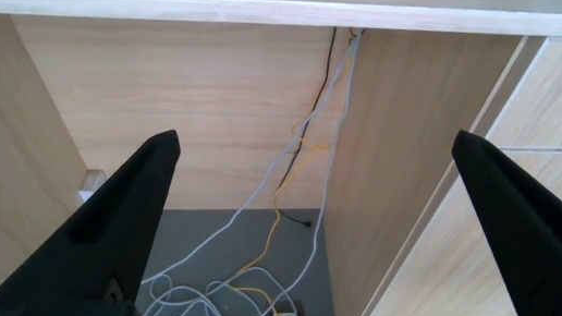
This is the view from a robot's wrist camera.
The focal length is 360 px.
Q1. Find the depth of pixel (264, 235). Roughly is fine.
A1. In camera coordinates, pixel (264, 235) has a depth of 117 cm.

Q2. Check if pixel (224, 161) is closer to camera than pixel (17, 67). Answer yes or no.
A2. No

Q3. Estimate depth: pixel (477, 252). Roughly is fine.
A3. From the lens, pixel (477, 252) is about 54 cm away.

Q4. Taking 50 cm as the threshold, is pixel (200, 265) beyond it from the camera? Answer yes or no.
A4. Yes

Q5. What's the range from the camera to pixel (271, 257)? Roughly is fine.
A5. The distance from the camera to pixel (271, 257) is 113 cm.

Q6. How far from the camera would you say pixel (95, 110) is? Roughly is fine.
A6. The range from the camera to pixel (95, 110) is 93 cm.

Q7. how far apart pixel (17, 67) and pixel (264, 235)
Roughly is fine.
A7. From pixel (17, 67) to pixel (264, 235) it is 78 cm.

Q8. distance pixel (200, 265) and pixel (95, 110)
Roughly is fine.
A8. Taking depth into account, pixel (200, 265) and pixel (95, 110) are 54 cm apart.

